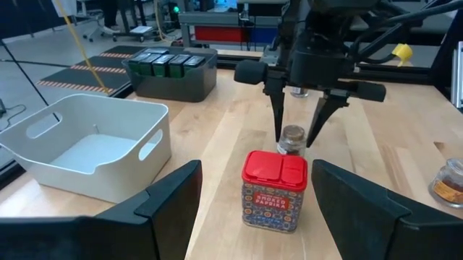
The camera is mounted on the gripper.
Euclidean distance the jar at (445, 186) to the white bin at (97, 157) - 494 mm
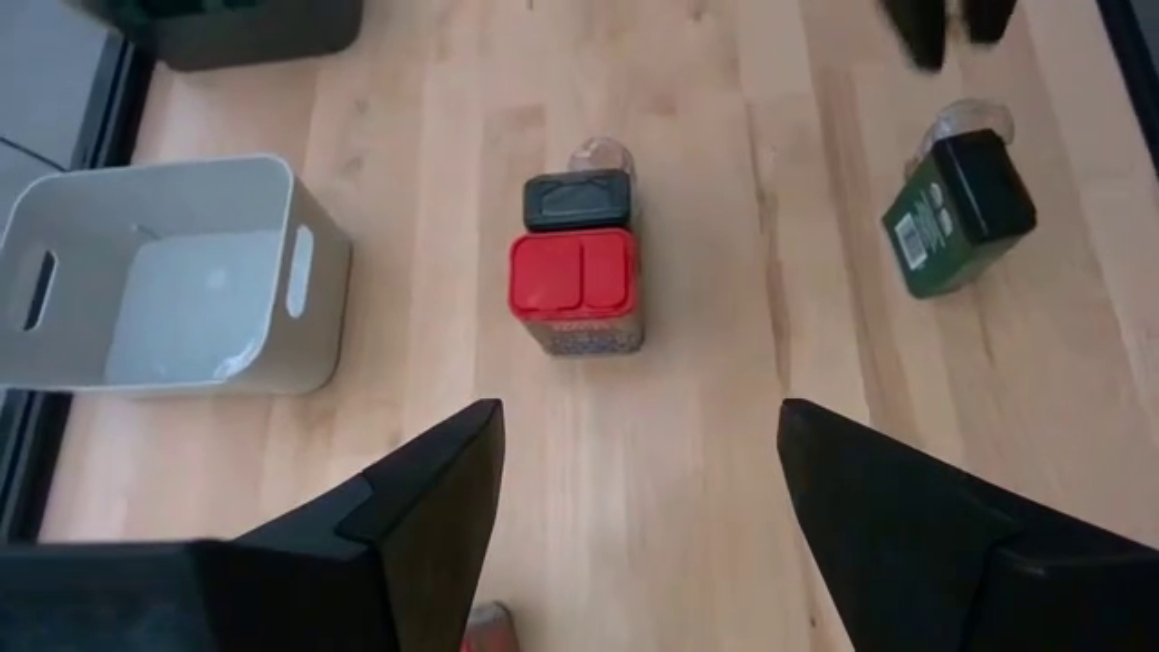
Euclidean distance the white bin at (174, 261) to the red lid at (573, 265) - 328 mm
